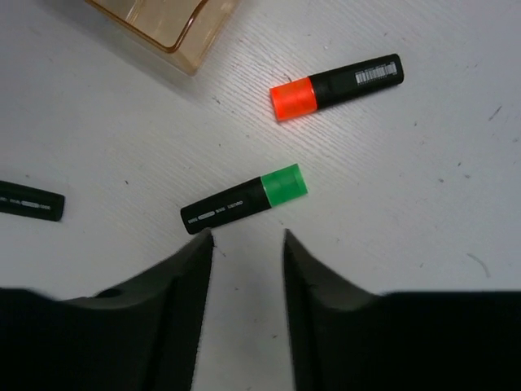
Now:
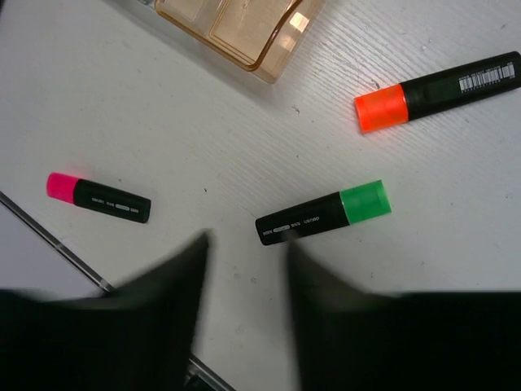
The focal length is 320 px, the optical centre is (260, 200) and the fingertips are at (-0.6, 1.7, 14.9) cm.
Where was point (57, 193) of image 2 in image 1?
out of view
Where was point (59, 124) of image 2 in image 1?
out of view
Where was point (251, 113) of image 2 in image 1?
[173, 104]
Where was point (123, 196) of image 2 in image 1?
[30, 192]
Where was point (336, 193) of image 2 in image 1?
[257, 178]
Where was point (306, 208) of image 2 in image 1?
[230, 194]
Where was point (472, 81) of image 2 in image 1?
[365, 75]
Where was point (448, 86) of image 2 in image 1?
[347, 79]
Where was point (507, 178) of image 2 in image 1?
[399, 160]
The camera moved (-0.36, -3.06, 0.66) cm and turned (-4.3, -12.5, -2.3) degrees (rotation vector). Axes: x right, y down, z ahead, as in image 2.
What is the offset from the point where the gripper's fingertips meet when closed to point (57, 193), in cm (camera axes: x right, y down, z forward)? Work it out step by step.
In image 1: out of view, so can't triangulate
Depth ≈ 30.2 cm
Right of the camera ≈ -19.4 cm
Down from the camera ≈ -0.7 cm
From the fingertips = (right, down, depth) − fingertips = (-19.4, -0.7, 30.2) − (-0.6, 1.7, 14.9) = (-18.8, -2.4, 15.3) cm
Is that point where the fingertips would close? no
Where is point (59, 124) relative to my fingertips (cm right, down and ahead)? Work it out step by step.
In image 1: out of view, so can't triangulate
Depth ≈ 30.8 cm
Right of the camera ≈ -19.6 cm
Down from the camera ≈ -7.4 cm
From the fingertips = (right, down, depth) − fingertips = (-19.6, -7.4, 30.8) − (-0.6, 1.7, 14.9) = (-19.0, -9.1, 15.9) cm
Is that point where the fingertips would close? no
